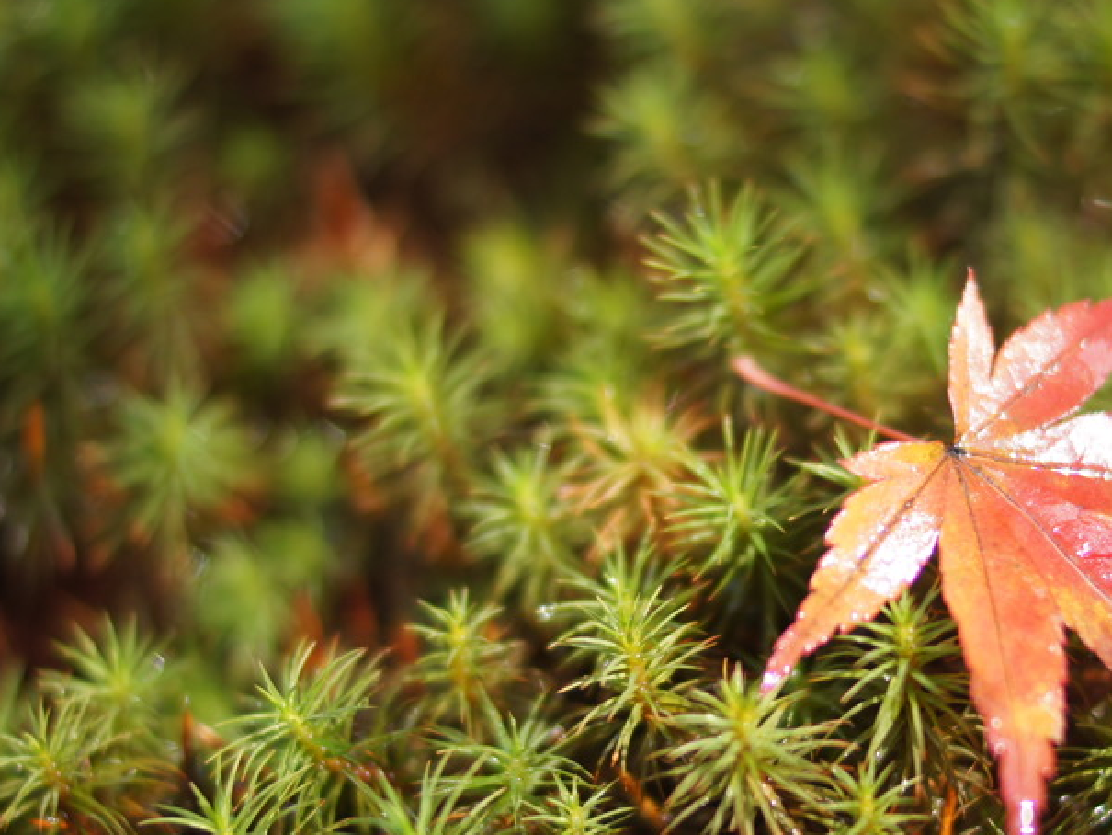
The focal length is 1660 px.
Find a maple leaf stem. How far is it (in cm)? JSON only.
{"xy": [807, 398], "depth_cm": 13.4}
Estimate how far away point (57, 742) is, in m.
0.133
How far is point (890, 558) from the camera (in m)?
0.127
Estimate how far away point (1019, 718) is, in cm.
11.9
